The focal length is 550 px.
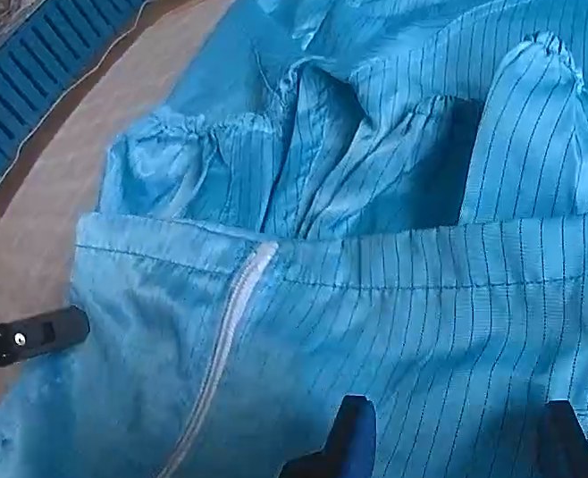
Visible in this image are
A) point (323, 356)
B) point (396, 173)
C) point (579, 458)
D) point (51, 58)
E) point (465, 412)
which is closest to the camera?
point (579, 458)

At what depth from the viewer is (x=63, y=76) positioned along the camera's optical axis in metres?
1.693

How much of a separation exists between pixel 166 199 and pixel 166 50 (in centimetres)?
32.0

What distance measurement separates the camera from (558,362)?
11.7 centimetres

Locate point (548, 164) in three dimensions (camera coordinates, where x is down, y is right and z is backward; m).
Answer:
(-0.021, 0.068, -0.136)

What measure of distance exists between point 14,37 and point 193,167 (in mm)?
1665

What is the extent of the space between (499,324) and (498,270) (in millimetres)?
15

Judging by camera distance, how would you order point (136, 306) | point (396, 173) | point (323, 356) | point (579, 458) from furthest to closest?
point (136, 306) > point (396, 173) > point (323, 356) > point (579, 458)

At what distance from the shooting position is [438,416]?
129 millimetres

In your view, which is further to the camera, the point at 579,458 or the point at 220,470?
the point at 220,470

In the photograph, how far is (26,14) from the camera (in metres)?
1.591

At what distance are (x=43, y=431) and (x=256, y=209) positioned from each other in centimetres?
15.2

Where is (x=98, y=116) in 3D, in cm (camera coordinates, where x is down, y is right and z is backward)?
(-12.1, -20.3, -52.1)

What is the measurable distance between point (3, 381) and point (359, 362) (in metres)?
0.293

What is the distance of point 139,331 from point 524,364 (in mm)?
162

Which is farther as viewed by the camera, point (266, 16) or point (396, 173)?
point (266, 16)

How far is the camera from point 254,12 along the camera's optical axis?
378mm

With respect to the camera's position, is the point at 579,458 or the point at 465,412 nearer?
the point at 579,458

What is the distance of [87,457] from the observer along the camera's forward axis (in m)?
0.217

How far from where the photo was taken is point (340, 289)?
0.170 metres

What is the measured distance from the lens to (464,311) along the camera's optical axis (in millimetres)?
140

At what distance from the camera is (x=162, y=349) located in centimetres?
21.4

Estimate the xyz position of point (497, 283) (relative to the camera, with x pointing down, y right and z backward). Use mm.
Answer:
(12, 53, -135)
